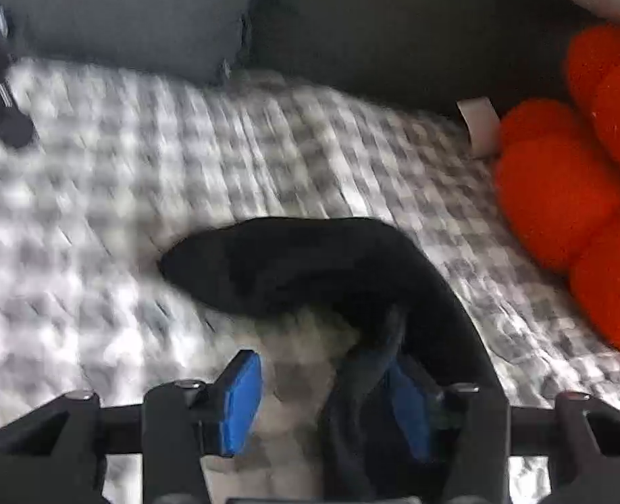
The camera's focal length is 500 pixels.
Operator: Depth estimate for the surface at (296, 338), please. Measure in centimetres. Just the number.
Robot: 25
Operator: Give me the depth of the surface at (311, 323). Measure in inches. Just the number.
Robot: 10
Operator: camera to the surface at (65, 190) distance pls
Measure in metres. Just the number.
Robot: 0.28
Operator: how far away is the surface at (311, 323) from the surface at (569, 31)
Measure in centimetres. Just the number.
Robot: 47
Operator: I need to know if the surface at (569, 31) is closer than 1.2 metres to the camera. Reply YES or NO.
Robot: YES
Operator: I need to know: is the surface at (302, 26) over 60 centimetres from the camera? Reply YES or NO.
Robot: NO
